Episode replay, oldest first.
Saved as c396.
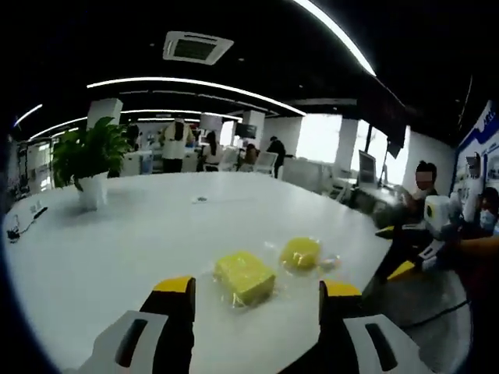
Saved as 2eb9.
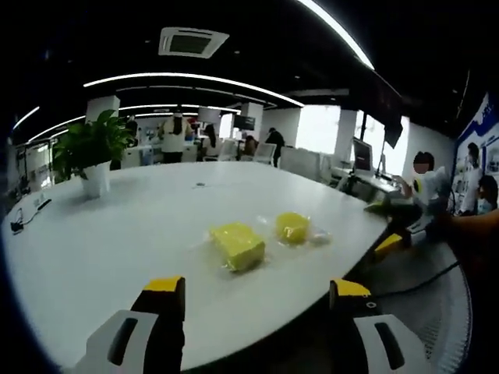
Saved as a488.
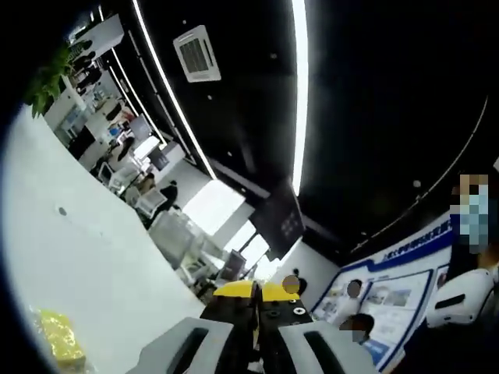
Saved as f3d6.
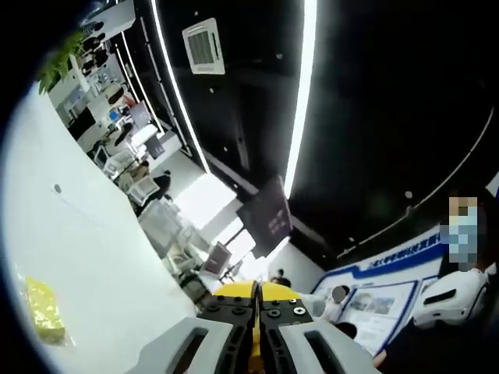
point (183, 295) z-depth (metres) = 0.7
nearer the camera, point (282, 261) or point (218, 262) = point (218, 262)
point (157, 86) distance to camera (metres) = 3.6
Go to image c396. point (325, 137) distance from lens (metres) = 4.7
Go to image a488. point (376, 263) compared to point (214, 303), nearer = point (214, 303)
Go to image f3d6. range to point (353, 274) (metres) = 2.5
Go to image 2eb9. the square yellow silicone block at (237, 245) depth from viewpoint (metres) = 0.3
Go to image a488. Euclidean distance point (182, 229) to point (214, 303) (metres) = 1.6
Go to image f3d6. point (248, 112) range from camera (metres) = 2.5
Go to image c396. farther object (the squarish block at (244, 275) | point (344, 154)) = point (344, 154)
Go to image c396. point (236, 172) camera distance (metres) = 1.3
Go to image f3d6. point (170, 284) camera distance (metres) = 0.7
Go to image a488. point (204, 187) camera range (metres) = 5.7
